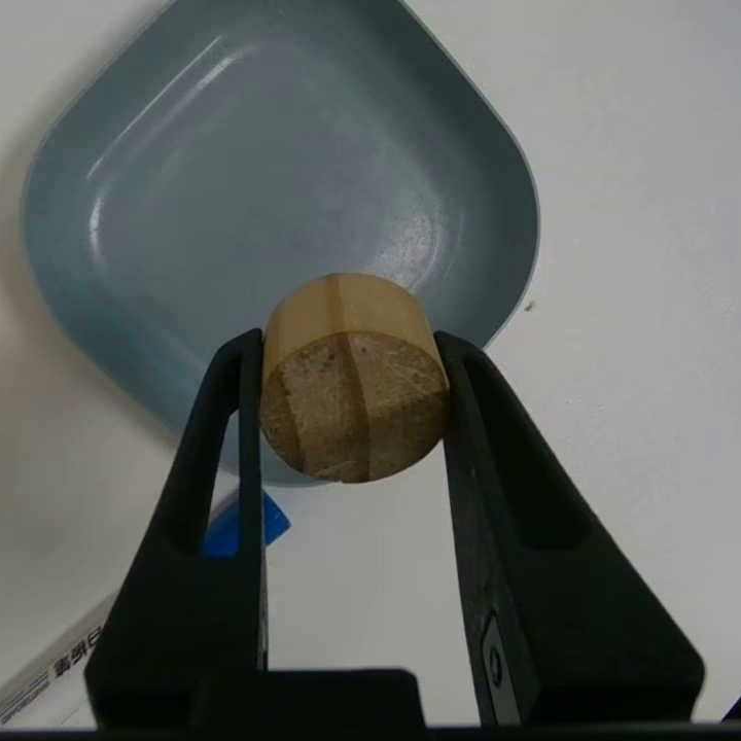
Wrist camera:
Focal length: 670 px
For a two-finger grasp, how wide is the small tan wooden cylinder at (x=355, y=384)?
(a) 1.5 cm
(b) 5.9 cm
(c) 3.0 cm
(c) 3.0 cm
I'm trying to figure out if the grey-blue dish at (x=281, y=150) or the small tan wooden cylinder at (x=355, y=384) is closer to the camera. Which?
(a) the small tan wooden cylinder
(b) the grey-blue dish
(a) the small tan wooden cylinder
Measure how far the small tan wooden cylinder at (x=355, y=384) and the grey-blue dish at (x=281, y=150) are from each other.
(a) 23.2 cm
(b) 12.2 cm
(b) 12.2 cm
